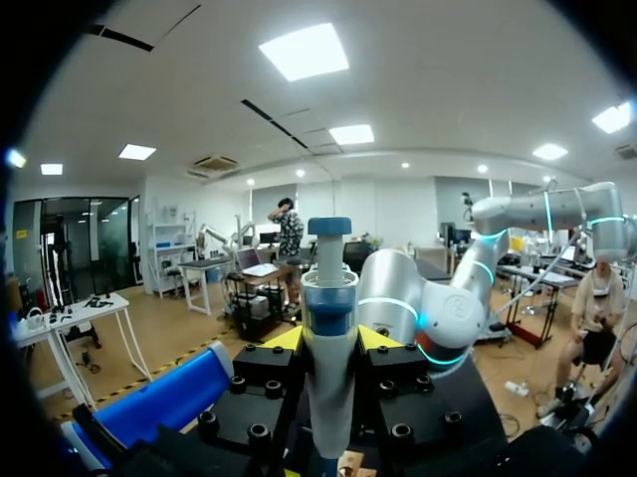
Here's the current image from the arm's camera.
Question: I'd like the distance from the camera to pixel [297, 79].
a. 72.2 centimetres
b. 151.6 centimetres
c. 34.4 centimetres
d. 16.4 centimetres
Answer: b

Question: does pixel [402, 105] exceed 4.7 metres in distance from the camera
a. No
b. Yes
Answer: a

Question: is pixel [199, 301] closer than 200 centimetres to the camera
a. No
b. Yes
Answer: a

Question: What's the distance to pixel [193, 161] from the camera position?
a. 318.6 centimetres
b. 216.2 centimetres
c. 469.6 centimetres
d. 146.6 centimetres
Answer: a

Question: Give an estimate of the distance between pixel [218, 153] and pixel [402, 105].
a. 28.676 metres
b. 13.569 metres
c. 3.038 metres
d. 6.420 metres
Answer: c

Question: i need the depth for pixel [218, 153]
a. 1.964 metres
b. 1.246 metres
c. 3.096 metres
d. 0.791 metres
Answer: c

